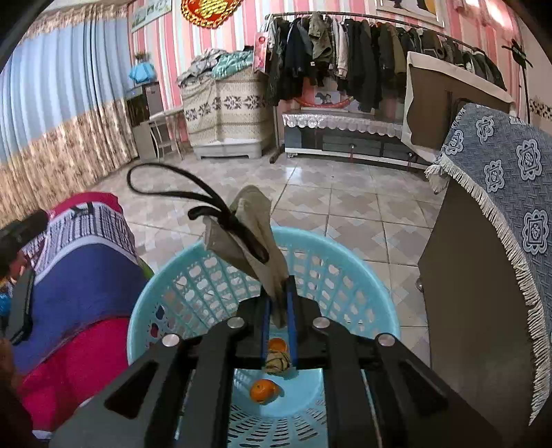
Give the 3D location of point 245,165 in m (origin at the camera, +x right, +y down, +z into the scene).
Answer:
(-0.270, -0.525, 1.759)

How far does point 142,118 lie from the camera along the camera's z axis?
201.1cm

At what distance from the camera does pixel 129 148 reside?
2.24 m

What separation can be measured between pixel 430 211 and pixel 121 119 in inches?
133.46

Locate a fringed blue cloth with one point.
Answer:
(500,179)

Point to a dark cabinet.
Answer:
(475, 310)

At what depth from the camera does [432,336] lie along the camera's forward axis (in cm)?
48.8

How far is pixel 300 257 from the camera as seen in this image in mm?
259

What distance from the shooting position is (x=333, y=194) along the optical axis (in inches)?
50.73

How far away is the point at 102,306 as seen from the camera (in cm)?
16.7

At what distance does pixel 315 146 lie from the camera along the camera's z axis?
170.9 cm

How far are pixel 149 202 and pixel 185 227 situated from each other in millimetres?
558

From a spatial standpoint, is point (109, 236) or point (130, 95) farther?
point (130, 95)

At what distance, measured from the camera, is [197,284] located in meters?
0.25

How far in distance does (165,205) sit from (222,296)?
1277 millimetres

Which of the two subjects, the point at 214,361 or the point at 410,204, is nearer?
the point at 214,361

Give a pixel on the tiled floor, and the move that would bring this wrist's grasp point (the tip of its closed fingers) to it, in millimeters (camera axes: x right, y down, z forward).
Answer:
(345, 193), offset (435, -247, 1167)

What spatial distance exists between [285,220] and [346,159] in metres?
0.98

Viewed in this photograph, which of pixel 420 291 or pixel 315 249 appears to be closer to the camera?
pixel 315 249

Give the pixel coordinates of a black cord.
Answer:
(232, 223)

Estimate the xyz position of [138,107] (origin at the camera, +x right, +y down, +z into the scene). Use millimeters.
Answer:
(-1734, -1486, 1923)

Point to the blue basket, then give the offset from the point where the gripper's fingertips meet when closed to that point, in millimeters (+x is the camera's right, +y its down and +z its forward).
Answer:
(193, 276), offset (-106, 26, 119)
